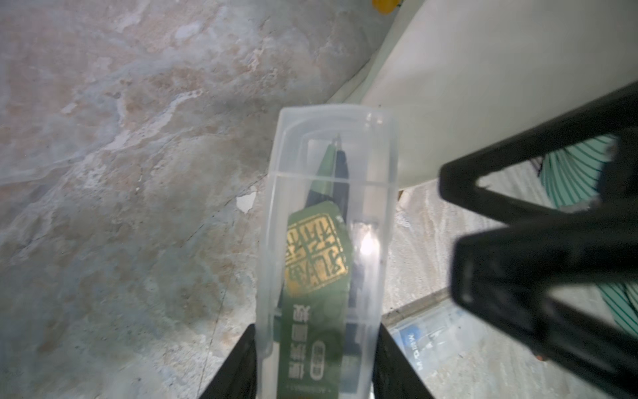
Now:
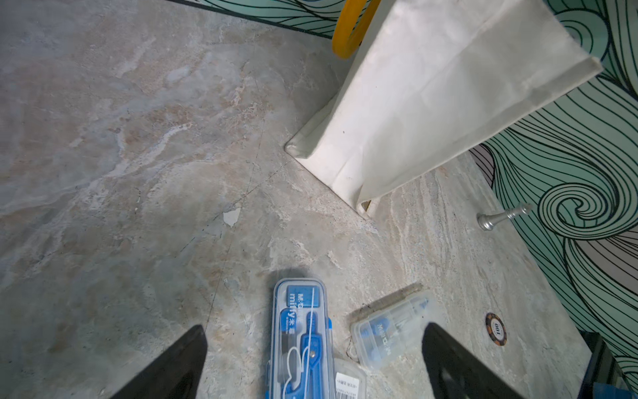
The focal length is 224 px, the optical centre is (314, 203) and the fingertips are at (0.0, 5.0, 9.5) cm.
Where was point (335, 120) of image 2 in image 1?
[372, 89]
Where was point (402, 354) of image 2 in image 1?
[434, 369]
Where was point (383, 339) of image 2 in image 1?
[414, 352]
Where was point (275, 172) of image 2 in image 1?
[297, 151]
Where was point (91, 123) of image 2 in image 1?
[87, 85]
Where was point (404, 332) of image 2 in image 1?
[438, 345]
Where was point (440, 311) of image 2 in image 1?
[478, 322]
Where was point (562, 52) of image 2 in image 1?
out of view
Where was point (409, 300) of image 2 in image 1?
[444, 306]
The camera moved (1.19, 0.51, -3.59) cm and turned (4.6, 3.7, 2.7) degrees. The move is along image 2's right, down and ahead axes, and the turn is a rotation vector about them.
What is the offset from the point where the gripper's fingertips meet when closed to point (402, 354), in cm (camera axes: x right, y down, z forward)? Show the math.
Same point in image 1: (434, 369)
Lens distortion: small
With the camera's turn undone = (434, 369) rotated by (-4.6, -3.7, -2.7) degrees = (431, 386)
Shift in y = 386 - 354 = 32 px
Pixels from centre = 386 - 203 = 183 px
Depth = (focal length · move down - pixels from centre · move ahead) / shift = (224 · 0.51 - 183 · (-3.59)) / 32 = (114.24 - (-656.97)) / 32 = 771.21 / 32 = 24.1 cm
Right of the camera ≈ 9.4 cm
Down from the camera ≈ 15.2 cm
From the fingertips = (right, down, depth) - fingertips = (9.4, 15.2, 24.1) - (0.0, 5.0, 9.5) = (9.4, 10.2, 14.6) cm
If I closed now, would that point be between the fingertips? no
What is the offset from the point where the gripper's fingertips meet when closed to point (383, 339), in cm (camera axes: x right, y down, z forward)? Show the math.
Same point in image 1: (414, 352)
Lens distortion: small
With the camera's turn undone = (414, 352) rotated by (-4.6, -3.7, -2.7) degrees = (410, 370)
Shift in y = 370 - 339 = 31 px
Pixels from centre = 370 - 203 = 167 px
Depth = (focal length · move down - pixels from centre · move ahead) / shift = (224 · 0.51 - 167 · (-3.59)) / 31 = (114.24 - (-599.53)) / 31 = 713.77 / 31 = 23.0 cm
Right of the camera ≈ 7.1 cm
Down from the camera ≈ 13.1 cm
From the fingertips = (right, down, depth) - fingertips = (7.1, 13.1, 23.0) - (0.0, 5.0, 9.5) = (7.1, 8.1, 13.5) cm
If I closed now, would that point be between the fingertips? no
